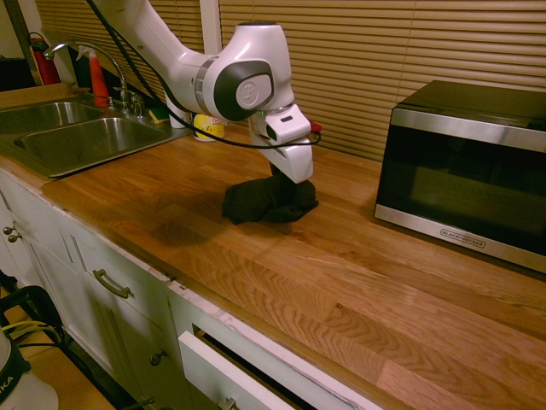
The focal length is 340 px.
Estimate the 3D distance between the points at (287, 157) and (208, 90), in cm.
16.6
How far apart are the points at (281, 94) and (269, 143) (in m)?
0.110
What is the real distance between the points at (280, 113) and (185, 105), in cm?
15.6
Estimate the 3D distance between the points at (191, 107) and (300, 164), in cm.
20.1
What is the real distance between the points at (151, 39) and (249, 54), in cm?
14.2
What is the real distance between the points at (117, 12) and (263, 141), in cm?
32.5
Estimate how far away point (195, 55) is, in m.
0.528
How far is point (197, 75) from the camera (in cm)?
49.3
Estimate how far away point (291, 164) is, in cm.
56.6
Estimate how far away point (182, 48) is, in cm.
53.5
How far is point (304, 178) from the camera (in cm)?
58.5
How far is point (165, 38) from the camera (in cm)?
50.2
